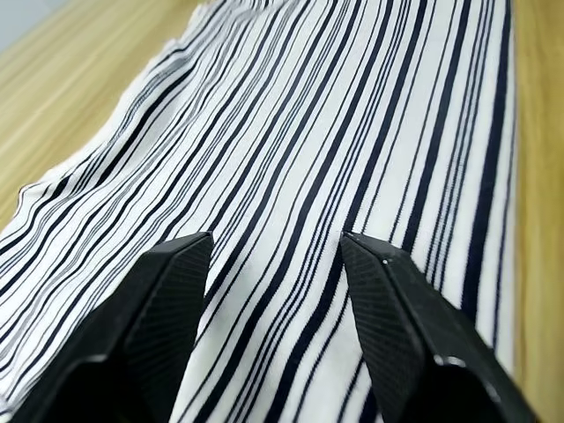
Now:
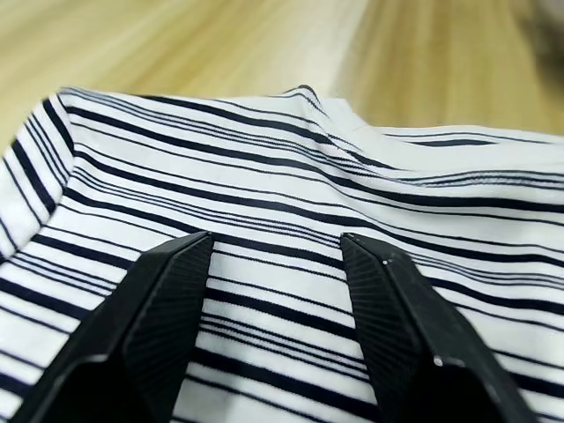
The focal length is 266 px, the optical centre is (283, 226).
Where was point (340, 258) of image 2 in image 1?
moved
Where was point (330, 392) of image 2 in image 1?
moved
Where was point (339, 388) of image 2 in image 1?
moved
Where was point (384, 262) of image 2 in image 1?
on the gripper
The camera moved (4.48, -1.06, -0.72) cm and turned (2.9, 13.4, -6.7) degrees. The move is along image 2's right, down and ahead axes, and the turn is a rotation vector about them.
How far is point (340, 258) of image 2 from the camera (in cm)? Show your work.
Match in image 1: it moved, so can't triangulate
Depth by eye ≈ 9.8 cm
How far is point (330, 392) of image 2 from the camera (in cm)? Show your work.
Match in image 1: it moved, so can't triangulate
Depth by eye ≈ 7.6 cm
